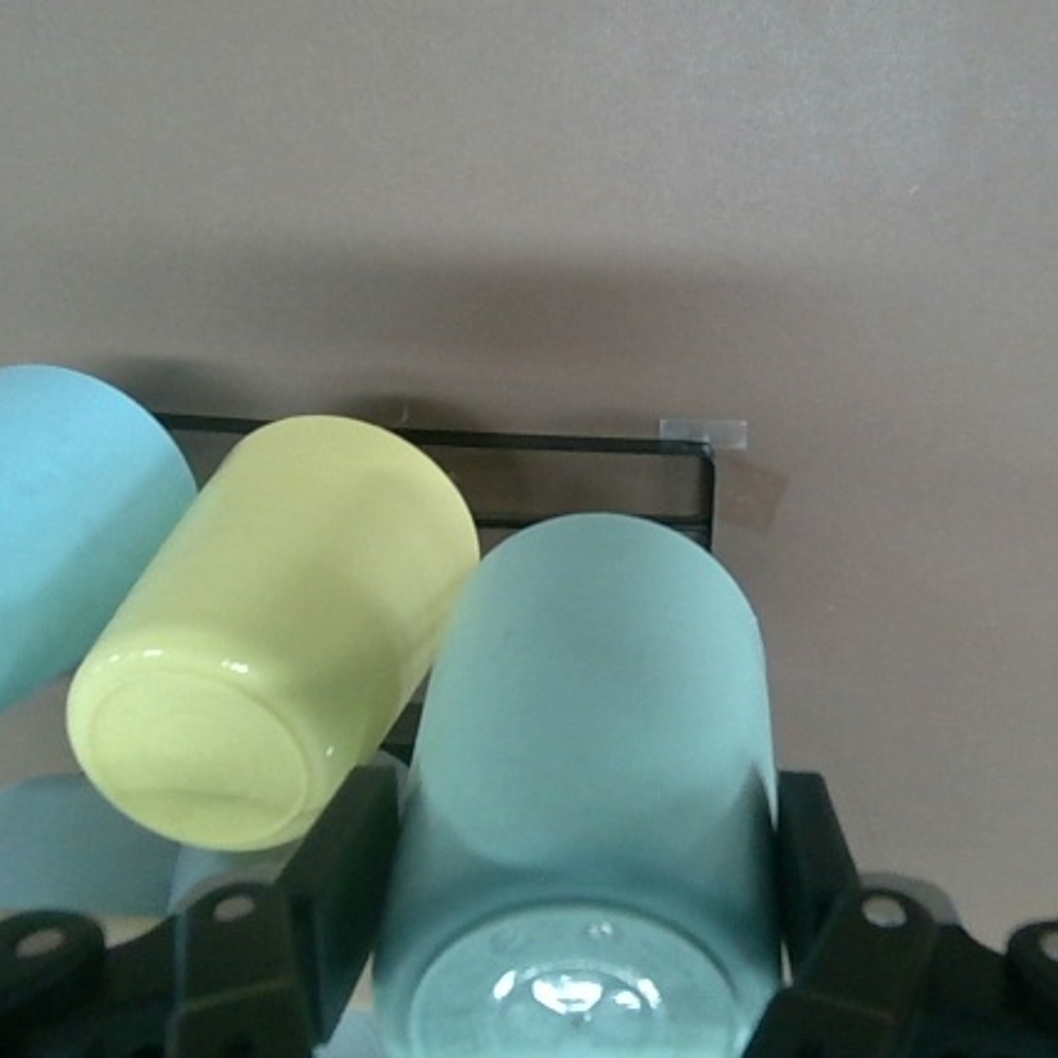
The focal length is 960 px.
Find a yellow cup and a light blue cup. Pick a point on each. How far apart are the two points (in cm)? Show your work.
Yellow cup: pixel (268, 648), depth ≈ 18.5 cm
Light blue cup: pixel (582, 908), depth ≈ 11.7 cm
Gap in the image plane ≈ 6.9 cm
Depth gap = 18.5 − 11.7 = 6.8 cm
Straight-line distance = √(gap in the image plane² + depth gap²) = √(6.9² + 6.8²) = 9.7 cm
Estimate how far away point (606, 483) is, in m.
0.337
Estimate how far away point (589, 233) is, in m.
0.313
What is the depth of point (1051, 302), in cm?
31.8
